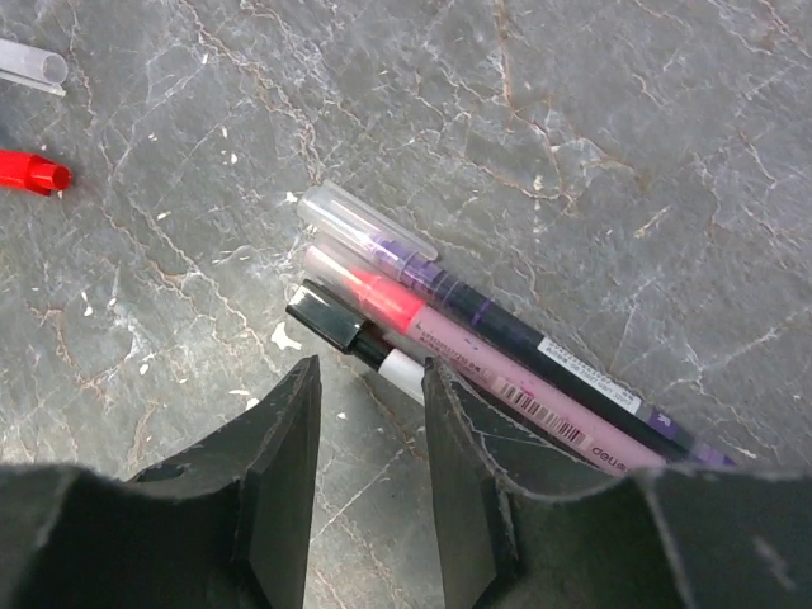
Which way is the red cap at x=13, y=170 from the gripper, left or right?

left

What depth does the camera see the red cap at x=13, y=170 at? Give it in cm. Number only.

19.4

